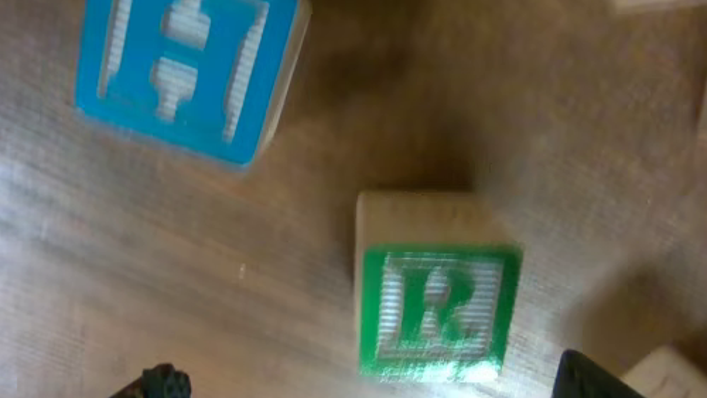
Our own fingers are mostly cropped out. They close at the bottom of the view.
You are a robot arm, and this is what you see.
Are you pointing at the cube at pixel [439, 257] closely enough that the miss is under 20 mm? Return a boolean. False
